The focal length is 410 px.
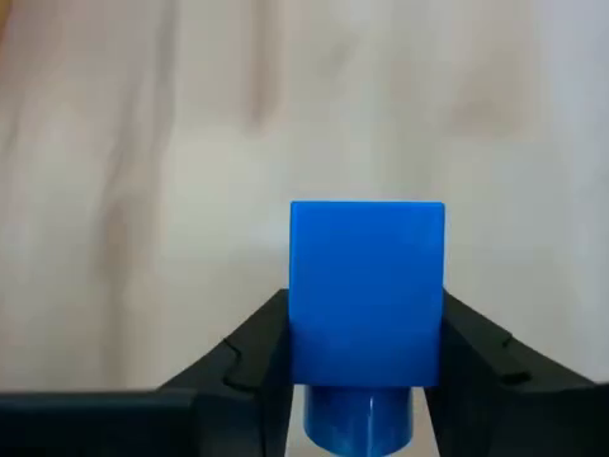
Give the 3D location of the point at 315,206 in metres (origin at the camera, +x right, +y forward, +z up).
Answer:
(0.002, 0.082, 0.004)

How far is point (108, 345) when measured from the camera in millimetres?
154

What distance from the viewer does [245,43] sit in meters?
0.181

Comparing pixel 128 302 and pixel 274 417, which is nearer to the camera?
pixel 274 417

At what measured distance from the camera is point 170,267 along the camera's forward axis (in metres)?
0.163

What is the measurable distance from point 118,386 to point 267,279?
6.8 cm

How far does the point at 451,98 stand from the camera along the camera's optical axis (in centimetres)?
19.9

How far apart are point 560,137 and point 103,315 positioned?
0.229 meters

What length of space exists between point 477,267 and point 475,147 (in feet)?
0.190

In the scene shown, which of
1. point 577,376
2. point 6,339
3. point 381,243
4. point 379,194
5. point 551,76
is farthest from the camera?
point 551,76

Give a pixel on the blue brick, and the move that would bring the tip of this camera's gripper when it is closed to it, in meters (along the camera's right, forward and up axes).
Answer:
[367,292], offset (0.000, -0.027, 0.007)

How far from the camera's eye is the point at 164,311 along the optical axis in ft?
0.524

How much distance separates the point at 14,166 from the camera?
0.512ft

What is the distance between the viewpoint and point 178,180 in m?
0.168

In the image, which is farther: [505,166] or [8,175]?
[505,166]

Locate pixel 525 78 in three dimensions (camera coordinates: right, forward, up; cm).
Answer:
(11.5, 20.9, 7.8)

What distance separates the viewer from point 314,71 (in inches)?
7.32

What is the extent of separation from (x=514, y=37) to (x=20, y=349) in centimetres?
26.3
